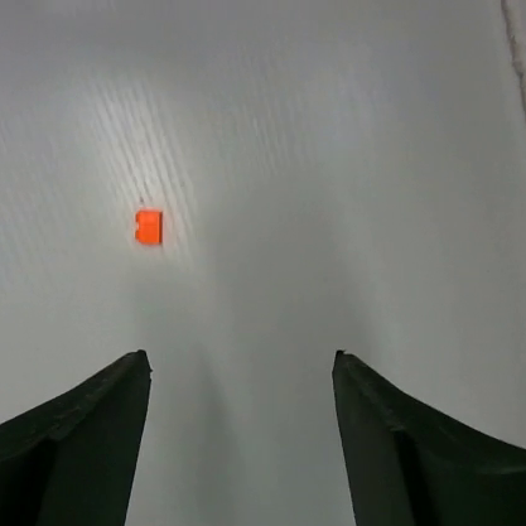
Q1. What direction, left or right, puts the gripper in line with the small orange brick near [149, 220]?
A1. left

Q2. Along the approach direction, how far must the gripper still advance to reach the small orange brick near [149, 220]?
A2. 10.1 centimeters

